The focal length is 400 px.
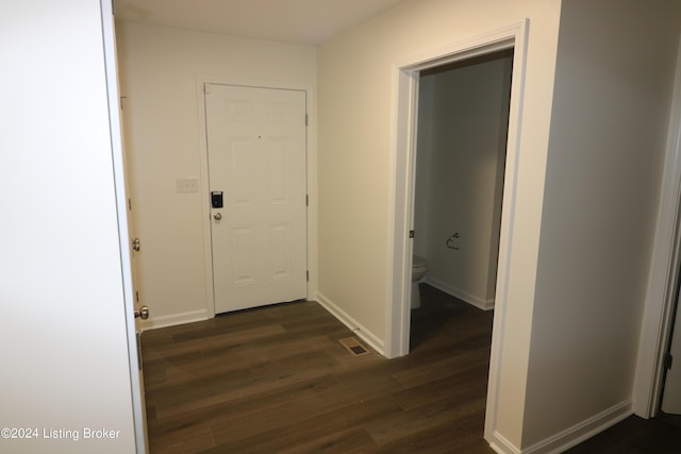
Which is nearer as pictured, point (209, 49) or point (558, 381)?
point (558, 381)

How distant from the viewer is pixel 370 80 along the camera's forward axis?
111 inches

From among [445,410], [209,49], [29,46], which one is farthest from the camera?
[209,49]

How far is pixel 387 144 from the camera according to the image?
268 centimetres

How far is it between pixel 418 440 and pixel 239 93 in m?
2.84

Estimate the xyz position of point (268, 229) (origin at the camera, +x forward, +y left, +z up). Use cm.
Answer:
(366, 65, -2)

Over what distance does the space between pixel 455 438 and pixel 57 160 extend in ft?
6.96

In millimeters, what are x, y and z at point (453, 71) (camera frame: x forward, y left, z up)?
(3980, -1117, 1532)

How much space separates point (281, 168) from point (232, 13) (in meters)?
1.31

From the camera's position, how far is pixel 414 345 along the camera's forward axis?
3072mm

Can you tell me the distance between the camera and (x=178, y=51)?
308cm

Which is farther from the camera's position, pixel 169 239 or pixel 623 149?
pixel 169 239

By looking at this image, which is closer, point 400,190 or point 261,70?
point 400,190

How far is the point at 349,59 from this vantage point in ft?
10.1

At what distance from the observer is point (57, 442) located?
3.01ft

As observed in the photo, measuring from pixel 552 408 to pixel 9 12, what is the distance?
7.95 ft

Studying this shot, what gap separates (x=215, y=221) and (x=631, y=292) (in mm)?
2930

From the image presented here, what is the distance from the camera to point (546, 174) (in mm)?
1662

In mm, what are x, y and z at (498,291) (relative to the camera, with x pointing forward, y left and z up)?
(1932, -756, -311)

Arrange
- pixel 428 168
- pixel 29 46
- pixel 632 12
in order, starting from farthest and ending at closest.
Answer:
1. pixel 428 168
2. pixel 632 12
3. pixel 29 46

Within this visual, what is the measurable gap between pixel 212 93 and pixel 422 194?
2.40 m

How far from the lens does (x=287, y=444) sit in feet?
6.68

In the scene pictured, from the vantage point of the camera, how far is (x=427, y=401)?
2395mm
